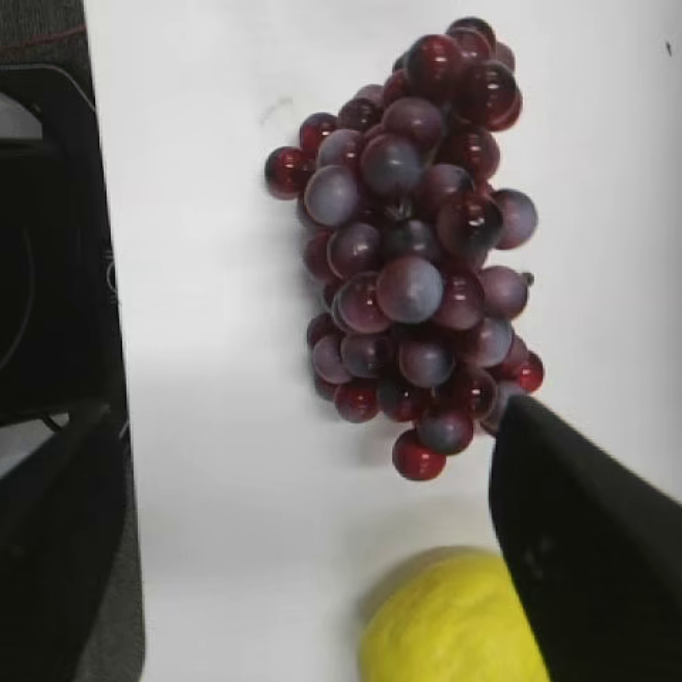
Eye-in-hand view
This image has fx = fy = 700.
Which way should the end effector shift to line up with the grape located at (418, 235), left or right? right
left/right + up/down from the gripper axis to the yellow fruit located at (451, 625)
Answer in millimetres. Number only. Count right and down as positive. [48, 122]
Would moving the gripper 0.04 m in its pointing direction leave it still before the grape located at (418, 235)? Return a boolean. True
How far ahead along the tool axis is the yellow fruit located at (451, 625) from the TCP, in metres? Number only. 0.072
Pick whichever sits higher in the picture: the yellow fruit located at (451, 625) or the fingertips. The fingertips
